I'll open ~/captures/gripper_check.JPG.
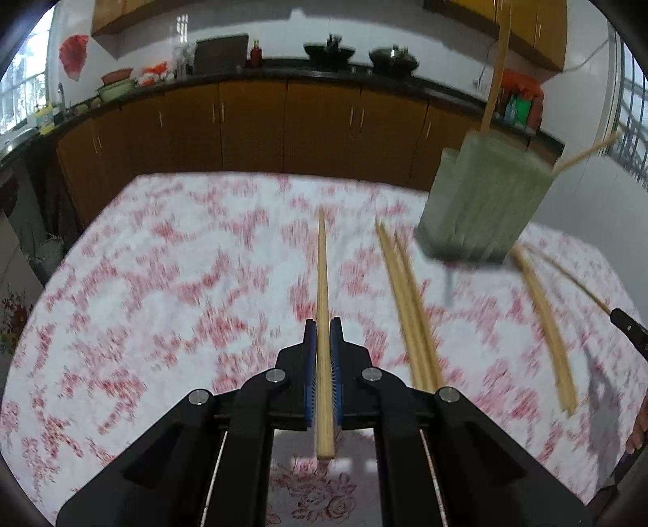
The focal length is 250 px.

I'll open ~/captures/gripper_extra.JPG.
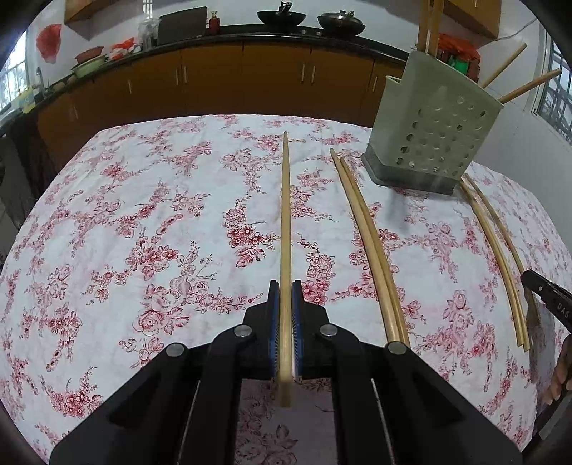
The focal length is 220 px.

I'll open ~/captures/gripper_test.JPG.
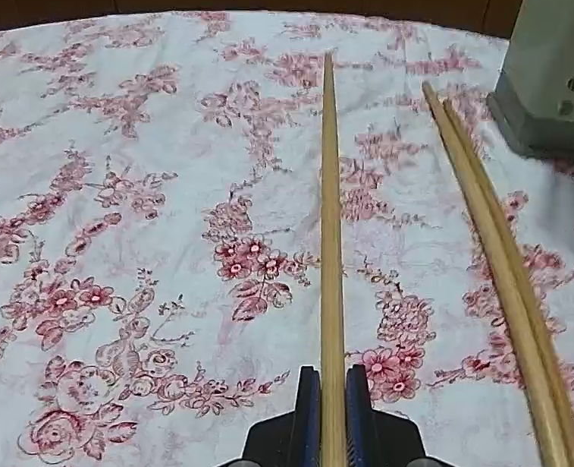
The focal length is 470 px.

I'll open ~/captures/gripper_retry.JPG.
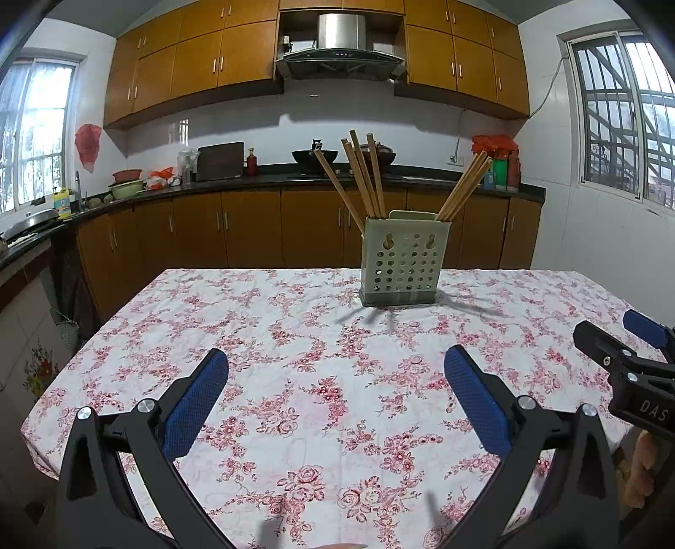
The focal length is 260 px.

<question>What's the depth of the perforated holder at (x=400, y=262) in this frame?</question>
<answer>The z-distance from the camera to the perforated holder at (x=400, y=262) is 15.4 inches.</answer>
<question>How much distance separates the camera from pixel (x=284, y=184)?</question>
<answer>Seen from the camera, pixel (x=284, y=184) lies at a depth of 56.9 inches.</answer>
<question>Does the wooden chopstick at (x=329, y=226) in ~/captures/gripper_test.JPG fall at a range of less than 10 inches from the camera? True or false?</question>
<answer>True.</answer>
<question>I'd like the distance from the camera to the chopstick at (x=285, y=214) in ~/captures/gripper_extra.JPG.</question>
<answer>In camera coordinates, the chopstick at (x=285, y=214) in ~/captures/gripper_extra.JPG has a depth of 6.5 inches.</answer>
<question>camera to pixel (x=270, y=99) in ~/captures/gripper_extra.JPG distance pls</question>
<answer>Judging by eye, pixel (x=270, y=99) in ~/captures/gripper_extra.JPG is 45.7 inches from the camera.</answer>
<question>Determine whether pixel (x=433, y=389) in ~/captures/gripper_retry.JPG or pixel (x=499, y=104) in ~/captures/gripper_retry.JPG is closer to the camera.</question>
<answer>When pixel (x=433, y=389) in ~/captures/gripper_retry.JPG and pixel (x=499, y=104) in ~/captures/gripper_retry.JPG are compared by distance to the camera, the closer is pixel (x=433, y=389) in ~/captures/gripper_retry.JPG.</answer>
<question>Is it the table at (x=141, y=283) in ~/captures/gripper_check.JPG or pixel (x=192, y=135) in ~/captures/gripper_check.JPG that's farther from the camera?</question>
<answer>Out of the table at (x=141, y=283) in ~/captures/gripper_check.JPG and pixel (x=192, y=135) in ~/captures/gripper_check.JPG, the one further from the camera is pixel (x=192, y=135) in ~/captures/gripper_check.JPG.</answer>
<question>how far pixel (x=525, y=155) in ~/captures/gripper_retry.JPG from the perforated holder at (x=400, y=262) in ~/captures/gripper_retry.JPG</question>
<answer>Straight-line distance, pixel (x=525, y=155) in ~/captures/gripper_retry.JPG to the perforated holder at (x=400, y=262) in ~/captures/gripper_retry.JPG: 86.5 inches.</answer>
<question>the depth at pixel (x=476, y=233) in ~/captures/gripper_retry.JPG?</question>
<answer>Relative to the camera, pixel (x=476, y=233) in ~/captures/gripper_retry.JPG sits at a depth of 63.0 inches.</answer>
